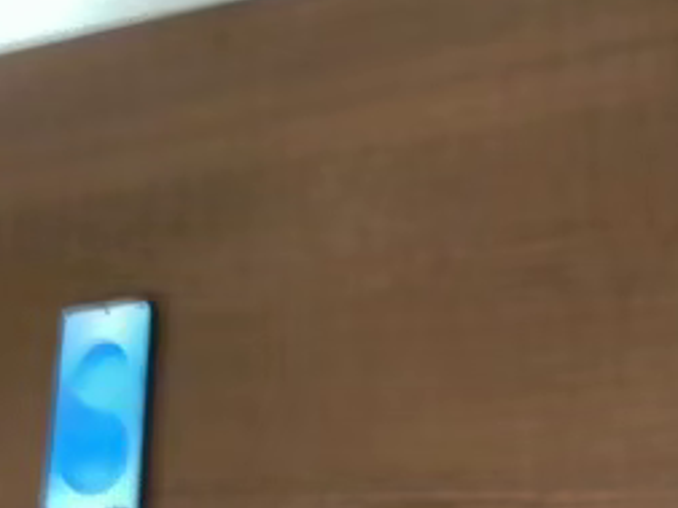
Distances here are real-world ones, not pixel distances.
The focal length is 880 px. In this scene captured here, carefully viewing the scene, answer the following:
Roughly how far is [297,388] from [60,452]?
17.1cm

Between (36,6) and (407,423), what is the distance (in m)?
0.456

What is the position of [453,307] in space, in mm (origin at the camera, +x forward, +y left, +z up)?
(550, -73, -34)

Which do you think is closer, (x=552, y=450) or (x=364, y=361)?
(x=552, y=450)

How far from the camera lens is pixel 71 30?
768 mm

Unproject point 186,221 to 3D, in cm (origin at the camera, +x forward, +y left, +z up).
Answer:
(65.7, 10.6, 2.3)

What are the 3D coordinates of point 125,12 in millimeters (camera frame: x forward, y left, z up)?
(740, 168, 194)

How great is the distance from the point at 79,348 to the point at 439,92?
30.8 cm

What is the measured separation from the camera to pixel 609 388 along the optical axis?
49.3 centimetres

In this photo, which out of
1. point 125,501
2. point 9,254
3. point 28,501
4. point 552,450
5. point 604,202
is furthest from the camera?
point 9,254

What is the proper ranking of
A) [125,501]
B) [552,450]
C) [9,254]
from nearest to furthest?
1. [552,450]
2. [125,501]
3. [9,254]

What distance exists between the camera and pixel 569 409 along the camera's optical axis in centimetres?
49.9

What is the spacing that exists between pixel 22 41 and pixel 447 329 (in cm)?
46.4

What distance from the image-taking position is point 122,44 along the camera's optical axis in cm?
74.4

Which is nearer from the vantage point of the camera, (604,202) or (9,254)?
(604,202)

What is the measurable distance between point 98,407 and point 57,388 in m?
0.045

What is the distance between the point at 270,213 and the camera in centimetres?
63.0

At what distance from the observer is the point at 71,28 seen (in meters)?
0.764

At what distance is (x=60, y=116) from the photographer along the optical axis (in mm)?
742

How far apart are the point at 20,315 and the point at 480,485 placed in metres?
0.373

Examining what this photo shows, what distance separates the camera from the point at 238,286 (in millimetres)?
620

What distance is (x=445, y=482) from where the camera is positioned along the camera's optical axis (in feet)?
1.688

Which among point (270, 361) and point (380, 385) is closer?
point (380, 385)
